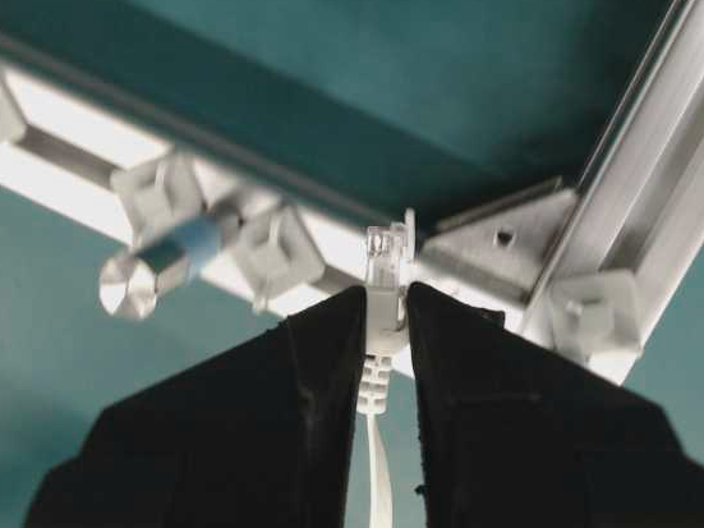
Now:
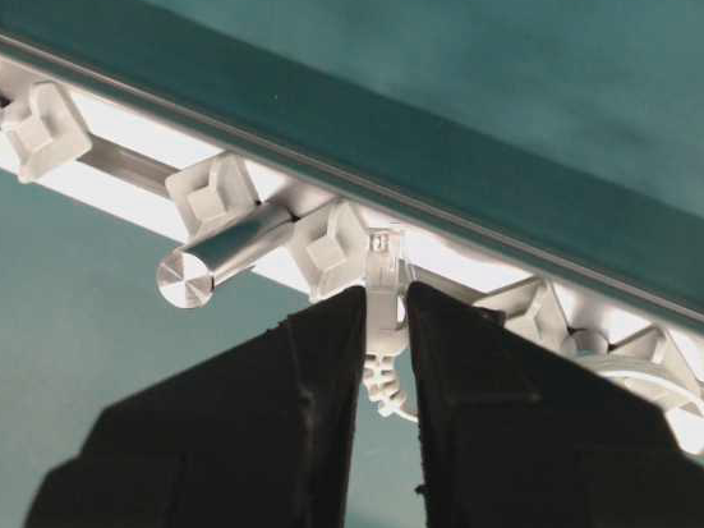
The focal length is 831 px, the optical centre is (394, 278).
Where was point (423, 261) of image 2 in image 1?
[71, 134]
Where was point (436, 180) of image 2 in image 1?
[116, 66]
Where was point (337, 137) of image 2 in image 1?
[22, 17]
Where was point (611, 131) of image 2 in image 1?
[277, 22]
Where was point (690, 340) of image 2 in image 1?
[317, 220]
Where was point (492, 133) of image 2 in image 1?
[167, 20]
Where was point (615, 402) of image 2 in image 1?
on the gripper
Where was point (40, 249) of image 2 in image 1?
out of view
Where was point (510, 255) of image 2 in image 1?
[156, 132]
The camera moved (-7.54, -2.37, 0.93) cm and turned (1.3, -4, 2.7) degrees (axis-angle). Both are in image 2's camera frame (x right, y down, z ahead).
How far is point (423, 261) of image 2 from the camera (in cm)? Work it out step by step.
Same point in image 1: (71, 134)
Lens distortion: small
With the camera's turn undone = (71, 134) rotated by (-1.3, 4, -2.7) degrees = (131, 170)
Parallax in x = 131 - 423 = -292 px
Pixels from centre = 131 - 394 = -263 px
Depth = (focal length * move right - pixels from centre * move ahead) / parallax = (831 * (-7.54) - (-263) * 0.93) / (-292) = (-6265.74 - (-244.59)) / (-292) = -6021.15 / (-292) = 20.6 cm
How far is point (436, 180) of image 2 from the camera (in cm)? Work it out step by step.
Same point in image 1: (116, 66)
Lens distortion: small
With the camera's turn undone = (116, 66) rotated by (-1.3, 4, -2.7) degrees = (171, 102)
Parallax in x = 171 - 436 = -265 px
Pixels from centre = 171 - 394 = -223 px
Depth = (focal length * move right - pixels from centre * move ahead) / parallax = (831 * (-7.54) - (-223) * 0.93) / (-265) = (-6265.74 - (-207.39)) / (-265) = -6058.35 / (-265) = 22.9 cm
